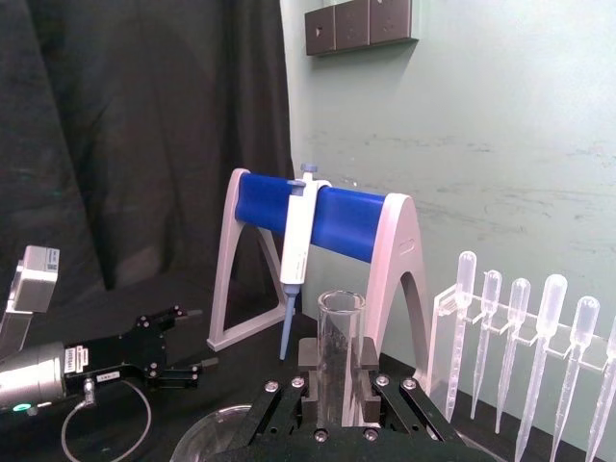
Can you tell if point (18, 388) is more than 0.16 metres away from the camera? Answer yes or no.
Yes.

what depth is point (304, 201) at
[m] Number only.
0.421

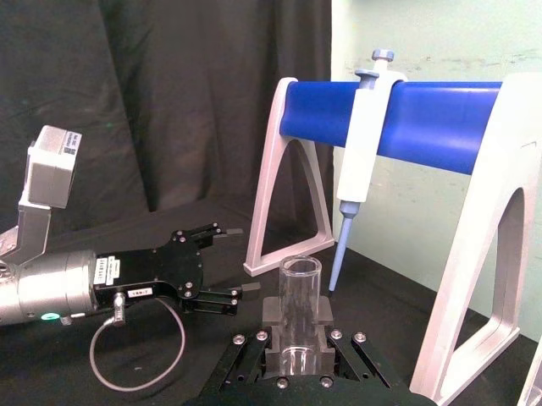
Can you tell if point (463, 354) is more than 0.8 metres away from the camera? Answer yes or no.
No.

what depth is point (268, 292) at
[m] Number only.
0.471

